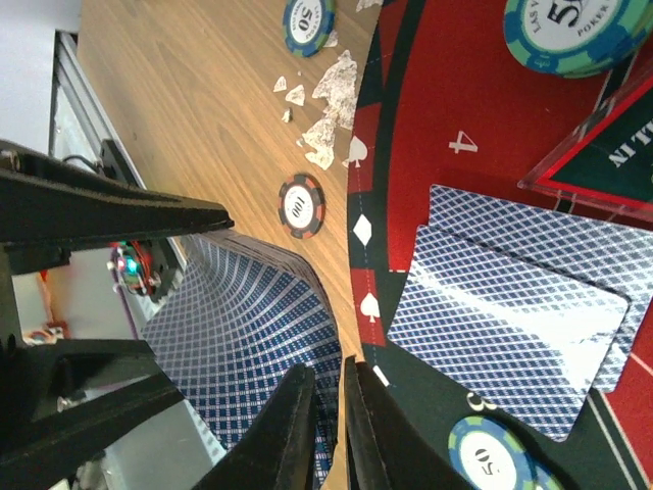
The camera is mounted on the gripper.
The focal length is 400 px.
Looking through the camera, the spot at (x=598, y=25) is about 11.8 centimetres away.
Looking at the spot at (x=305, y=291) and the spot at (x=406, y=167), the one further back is the spot at (x=406, y=167).
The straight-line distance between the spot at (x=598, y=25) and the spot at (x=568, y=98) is 2.7 centimetres.
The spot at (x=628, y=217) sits 13.1 centimetres from the camera.
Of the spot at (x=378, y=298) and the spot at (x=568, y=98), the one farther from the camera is the spot at (x=378, y=298).
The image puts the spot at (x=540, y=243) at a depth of 14.9 centimetres.
